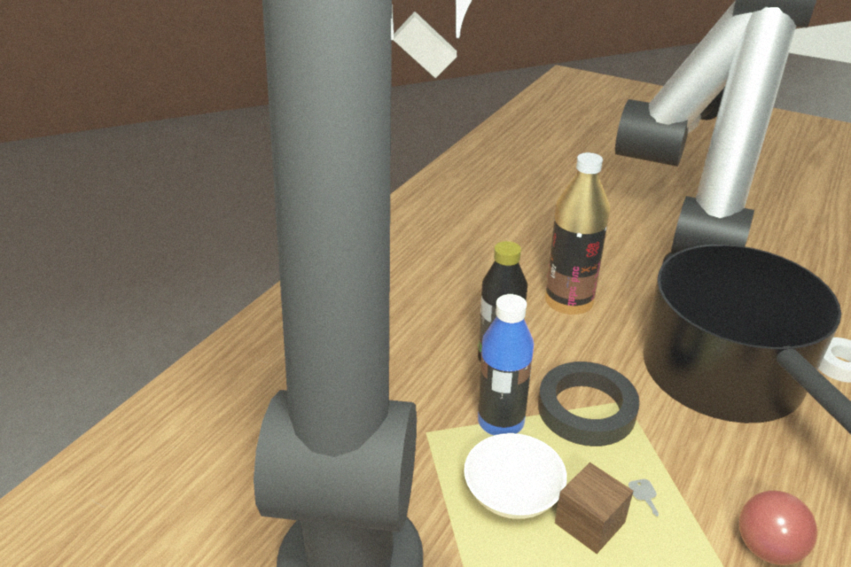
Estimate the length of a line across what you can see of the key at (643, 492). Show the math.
Actual size ≈ 4.0 cm
Edge pixels: (637, 480), (655, 516)
Apparent size = sqrt((655 - 637)^2 + (516 - 480)^2) = 40 px
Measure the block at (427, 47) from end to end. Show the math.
Actual size ≈ 7.4 cm
Edge pixels: (402, 24), (447, 66)
Apparent size = sqrt((447 - 402)^2 + (66 - 24)^2) = 62 px
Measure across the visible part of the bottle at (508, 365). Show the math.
Actual size ≈ 5.1 cm
Edge pixels: (481, 363), (530, 367)
Apparent size = sqrt((530 - 481)^2 + (367 - 363)^2) = 49 px
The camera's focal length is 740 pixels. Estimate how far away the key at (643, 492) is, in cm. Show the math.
Distance from the camera = focal length * actual size / apparent size = 740 * 4.0 / 40 = 74.0 cm
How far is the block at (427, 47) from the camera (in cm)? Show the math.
Distance from the camera = focal length * actual size / apparent size = 740 * 7.4 / 62 = 88.3 cm
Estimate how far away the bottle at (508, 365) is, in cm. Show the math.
Distance from the camera = focal length * actual size / apparent size = 740 * 5.1 / 49 = 77.0 cm
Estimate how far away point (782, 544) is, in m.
0.67
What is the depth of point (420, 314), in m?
1.01
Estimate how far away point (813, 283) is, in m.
0.89
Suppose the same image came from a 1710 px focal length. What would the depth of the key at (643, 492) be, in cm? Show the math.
Distance from the camera = focal length * actual size / apparent size = 1710 * 4.0 / 40 = 171.0 cm
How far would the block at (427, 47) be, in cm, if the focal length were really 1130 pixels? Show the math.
Distance from the camera = focal length * actual size / apparent size = 1130 * 7.4 / 62 = 134.9 cm
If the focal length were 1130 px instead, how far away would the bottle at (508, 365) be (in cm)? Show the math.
Distance from the camera = focal length * actual size / apparent size = 1130 * 5.1 / 49 = 117.6 cm
